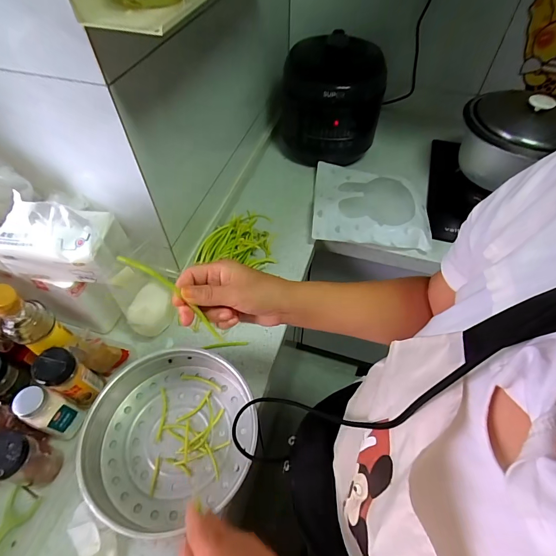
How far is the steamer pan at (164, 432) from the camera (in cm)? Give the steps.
Endpoints: (166, 349), (166, 538)
Physical span: about 29.8 cm
Apparent span = 538 - 349 = 189 px
Focal length: about 340 px
Depth = focal length * physical span / apparent span = 340 * 29.8 / 189 = 53.6 cm
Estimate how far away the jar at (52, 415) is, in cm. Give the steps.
Endpoints: (13, 398), (81, 425)
Physical span: about 11.2 cm
Apparent span = sqrt((81 - 13)^2 + (425 - 398)^2) = 73 px
Depth = focal length * physical span / apparent span = 340 * 11.2 / 73 = 52.2 cm
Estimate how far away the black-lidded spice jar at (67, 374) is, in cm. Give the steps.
Endpoints: (36, 357), (100, 392)
Physical span: about 11.7 cm
Apparent span = sqrt((100 - 36)^2 + (392 - 357)^2) = 73 px
Depth = focal length * physical span / apparent span = 340 * 11.7 / 73 = 54.5 cm
